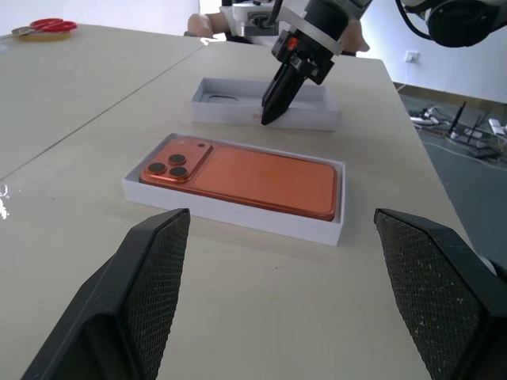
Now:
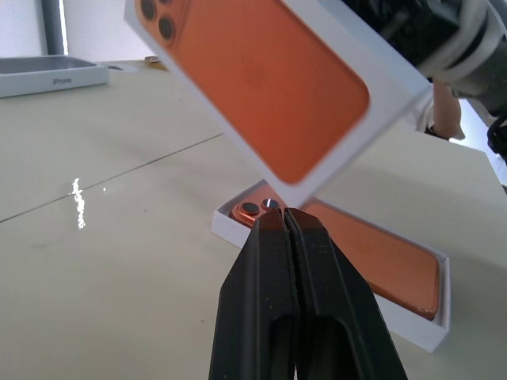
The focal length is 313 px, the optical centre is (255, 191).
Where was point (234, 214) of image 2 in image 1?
[142, 177]
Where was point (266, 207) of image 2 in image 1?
[172, 163]
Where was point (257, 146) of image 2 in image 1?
moved
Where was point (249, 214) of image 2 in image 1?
[157, 174]
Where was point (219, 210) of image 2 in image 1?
[127, 177]
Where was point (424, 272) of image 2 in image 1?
[323, 182]
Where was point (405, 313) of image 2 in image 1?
[309, 221]
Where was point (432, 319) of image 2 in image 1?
[331, 219]
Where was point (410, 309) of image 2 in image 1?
[312, 216]
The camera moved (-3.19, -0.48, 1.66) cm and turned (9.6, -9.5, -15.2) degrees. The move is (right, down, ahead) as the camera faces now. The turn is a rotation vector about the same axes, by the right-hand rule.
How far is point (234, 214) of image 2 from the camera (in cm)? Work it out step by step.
Match in image 1: (142, 177)
Lens distortion: small
With the camera's turn undone = (142, 177) rotated by (-9.6, 9.5, 15.2) degrees = (198, 207)
Disparity in x = 198 - 234 = -36 px
Pixels from centre = 198 - 255 = -57 px
Depth = (focal length * move right - pixels from centre * move ahead) / disparity = (313 * (-3.19) - (-57) * 1.66) / (-36) = (-998.47 - (-94.62)) / (-36) = -903.85 / (-36) = 25.1 cm
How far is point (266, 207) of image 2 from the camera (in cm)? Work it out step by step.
Match in image 1: (172, 163)
Lens distortion: small
With the camera's turn undone = (172, 163) rotated by (-9.6, 9.5, 15.2) degrees = (229, 202)
Disparity in x = 229 - 266 = -37 px
Pixels from centre = 229 - 255 = -26 px
Depth = (focal length * move right - pixels from centre * move ahead) / disparity = (313 * (-3.19) - (-26) * 1.66) / (-37) = (-998.47 - (-43.16)) / (-37) = -955.31 / (-37) = 25.8 cm
